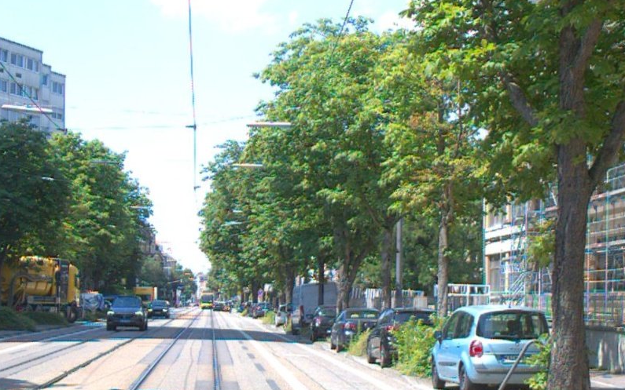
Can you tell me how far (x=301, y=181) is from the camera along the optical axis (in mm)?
57346

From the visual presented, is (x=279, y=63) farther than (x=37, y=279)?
No

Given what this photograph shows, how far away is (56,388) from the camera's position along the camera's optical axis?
21.3 m

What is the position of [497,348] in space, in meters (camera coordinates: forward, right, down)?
(21.79, 3.15, 2.52)

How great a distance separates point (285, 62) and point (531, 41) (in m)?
28.2

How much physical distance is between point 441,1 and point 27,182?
51.4m

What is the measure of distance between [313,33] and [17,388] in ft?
97.3

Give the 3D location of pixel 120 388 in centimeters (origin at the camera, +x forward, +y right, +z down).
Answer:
(2158, -331, 317)

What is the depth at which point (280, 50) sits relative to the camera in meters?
49.4

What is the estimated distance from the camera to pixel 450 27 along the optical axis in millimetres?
20208

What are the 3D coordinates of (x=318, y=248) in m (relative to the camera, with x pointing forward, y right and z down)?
(57.16, 0.22, 2.31)

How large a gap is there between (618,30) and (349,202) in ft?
63.6

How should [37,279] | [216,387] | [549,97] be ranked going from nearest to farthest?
[549,97], [216,387], [37,279]

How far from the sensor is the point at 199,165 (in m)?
79.8

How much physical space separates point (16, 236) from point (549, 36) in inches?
2098

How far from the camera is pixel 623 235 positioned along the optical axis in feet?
188

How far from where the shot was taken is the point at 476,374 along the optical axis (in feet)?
71.9

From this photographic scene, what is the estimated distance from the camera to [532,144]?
744 inches

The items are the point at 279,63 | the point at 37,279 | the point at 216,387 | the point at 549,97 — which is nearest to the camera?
the point at 549,97

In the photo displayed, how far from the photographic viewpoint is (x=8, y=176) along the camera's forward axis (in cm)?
6819

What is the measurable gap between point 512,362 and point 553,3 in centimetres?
637
